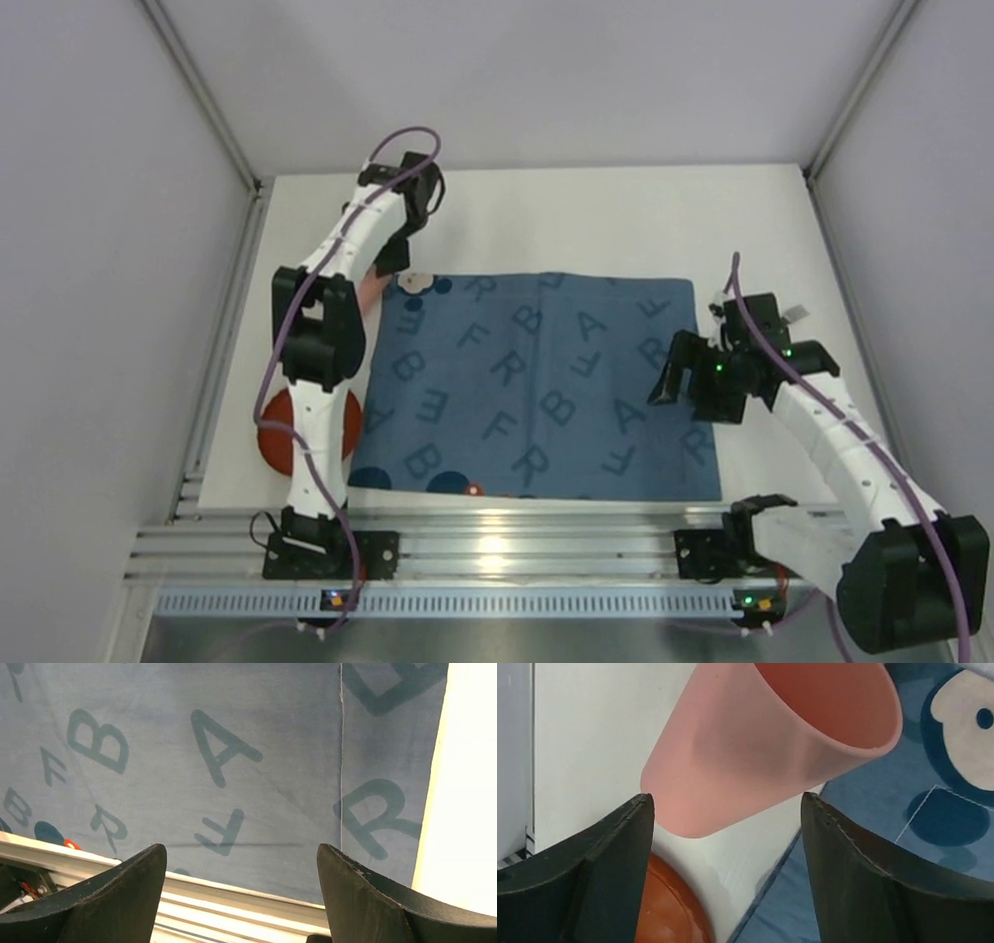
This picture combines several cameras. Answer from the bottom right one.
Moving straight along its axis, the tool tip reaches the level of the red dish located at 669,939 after 0.8 in.
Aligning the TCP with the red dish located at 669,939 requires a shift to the left.
